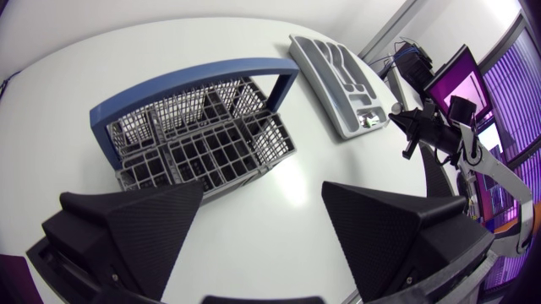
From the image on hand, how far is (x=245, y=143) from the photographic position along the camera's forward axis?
235 mm

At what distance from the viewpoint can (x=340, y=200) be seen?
3.60 inches

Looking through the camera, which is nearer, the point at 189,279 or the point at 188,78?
the point at 188,78

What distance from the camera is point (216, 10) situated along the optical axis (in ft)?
1.764

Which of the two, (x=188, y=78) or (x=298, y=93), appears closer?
(x=188, y=78)

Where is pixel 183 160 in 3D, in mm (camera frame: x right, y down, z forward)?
(-91, 26, 205)

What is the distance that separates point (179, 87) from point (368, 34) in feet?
4.384

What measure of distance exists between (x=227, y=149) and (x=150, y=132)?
9.8 centimetres

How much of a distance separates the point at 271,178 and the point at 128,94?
0.290m

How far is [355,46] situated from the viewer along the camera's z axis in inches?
43.01

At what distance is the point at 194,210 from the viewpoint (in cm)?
9.8

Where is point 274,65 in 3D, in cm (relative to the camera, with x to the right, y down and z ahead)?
(1.1, -6.9, 17.4)

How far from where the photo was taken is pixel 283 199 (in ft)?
1.128

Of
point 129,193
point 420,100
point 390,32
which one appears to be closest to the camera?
point 129,193

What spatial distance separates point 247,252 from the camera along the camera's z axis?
0.277 meters

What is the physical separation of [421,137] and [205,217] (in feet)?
1.491

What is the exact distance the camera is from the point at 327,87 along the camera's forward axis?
0.546m
